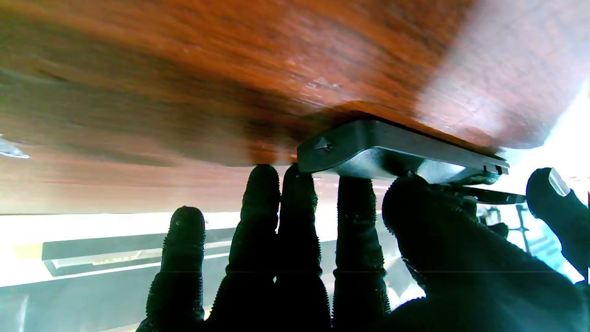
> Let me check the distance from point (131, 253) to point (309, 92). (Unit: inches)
18.0
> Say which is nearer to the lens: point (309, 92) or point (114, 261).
point (309, 92)
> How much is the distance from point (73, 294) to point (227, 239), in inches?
9.3
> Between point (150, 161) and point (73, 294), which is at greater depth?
point (73, 294)
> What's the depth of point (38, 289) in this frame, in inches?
13.2
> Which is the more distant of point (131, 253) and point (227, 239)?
point (227, 239)
